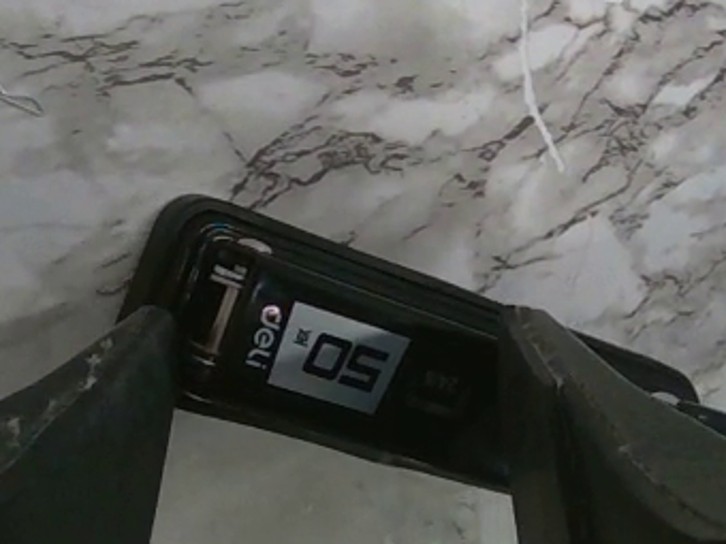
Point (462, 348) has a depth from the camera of 6 inches.
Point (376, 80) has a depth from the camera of 7 inches.
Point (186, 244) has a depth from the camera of 6 inches.
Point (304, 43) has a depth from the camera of 7 inches.
